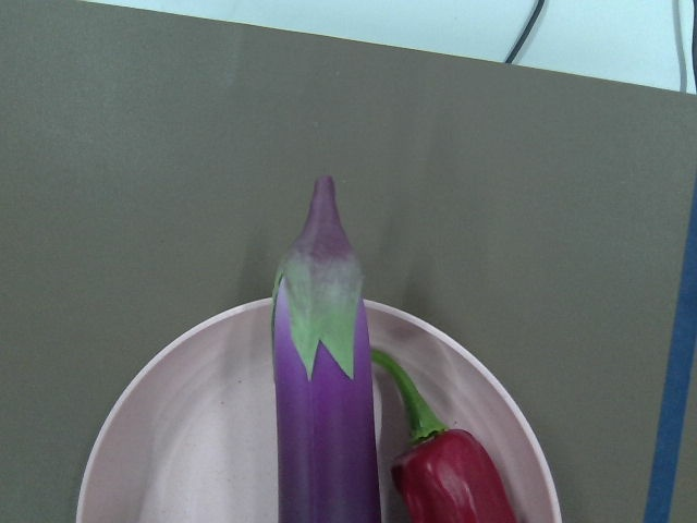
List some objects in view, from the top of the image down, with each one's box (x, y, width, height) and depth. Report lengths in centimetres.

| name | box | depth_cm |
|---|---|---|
| purple eggplant | [272, 177, 109, 346] | 17.6 |
| pink plate | [76, 299, 486, 224] | 23.3 |
| red pepper | [372, 350, 144, 173] | 18.8 |

